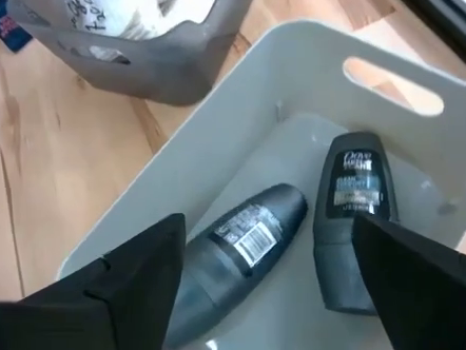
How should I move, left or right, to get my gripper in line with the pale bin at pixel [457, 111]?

right

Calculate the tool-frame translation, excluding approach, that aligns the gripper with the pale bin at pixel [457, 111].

3.8 inches right; 1.0 inches up

